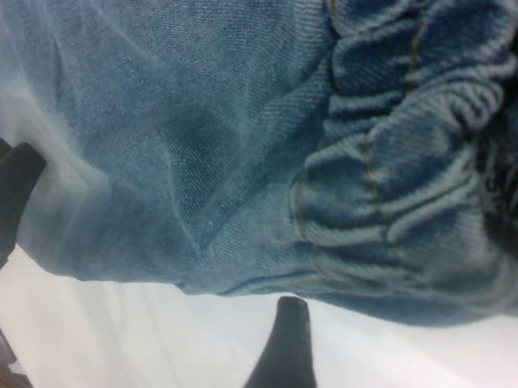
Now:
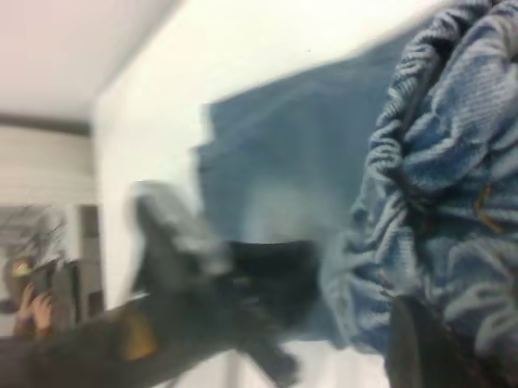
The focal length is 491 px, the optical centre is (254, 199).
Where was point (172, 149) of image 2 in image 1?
out of view
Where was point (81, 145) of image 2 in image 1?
out of view
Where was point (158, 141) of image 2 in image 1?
out of view
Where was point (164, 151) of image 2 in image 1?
out of view
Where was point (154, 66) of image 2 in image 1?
out of view
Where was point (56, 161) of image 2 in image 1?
out of view
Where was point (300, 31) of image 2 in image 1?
out of view
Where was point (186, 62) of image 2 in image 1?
out of view
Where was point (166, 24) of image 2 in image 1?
out of view
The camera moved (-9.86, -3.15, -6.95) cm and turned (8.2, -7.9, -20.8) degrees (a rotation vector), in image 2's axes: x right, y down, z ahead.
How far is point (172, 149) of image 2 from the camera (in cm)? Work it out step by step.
Match in image 1: out of view, so can't triangulate
Estimated depth ≈ 62.6 cm
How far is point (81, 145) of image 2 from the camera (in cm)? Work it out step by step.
Match in image 1: out of view, so can't triangulate
Estimated depth ≈ 104.6 cm
